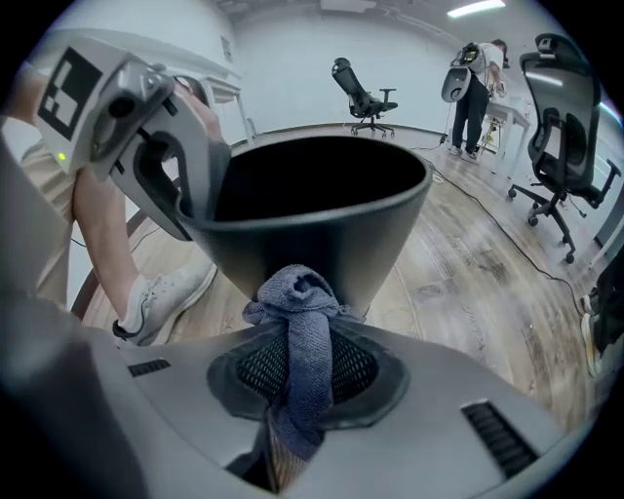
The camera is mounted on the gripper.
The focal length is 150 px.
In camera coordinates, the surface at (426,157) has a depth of 924 millimeters.
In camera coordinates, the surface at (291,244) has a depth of 65 millimeters.
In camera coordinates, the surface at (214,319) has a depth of 271 millimeters.
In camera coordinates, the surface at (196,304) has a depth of 297 millimeters.
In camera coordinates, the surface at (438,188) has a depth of 556 millimeters.
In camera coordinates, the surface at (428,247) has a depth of 337 millimeters.
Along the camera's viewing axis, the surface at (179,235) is 102 millimeters out.
